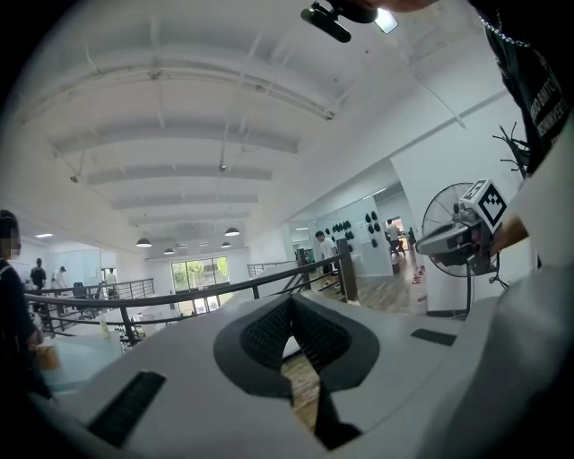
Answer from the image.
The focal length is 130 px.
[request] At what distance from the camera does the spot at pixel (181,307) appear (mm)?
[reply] 5900 mm
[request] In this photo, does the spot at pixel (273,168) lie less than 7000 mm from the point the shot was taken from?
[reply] Yes
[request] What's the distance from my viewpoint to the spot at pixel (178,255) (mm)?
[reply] 5618 mm
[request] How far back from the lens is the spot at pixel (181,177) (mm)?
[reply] 2899 mm
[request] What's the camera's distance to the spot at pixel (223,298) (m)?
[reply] 6.837 m
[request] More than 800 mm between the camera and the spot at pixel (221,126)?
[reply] Yes
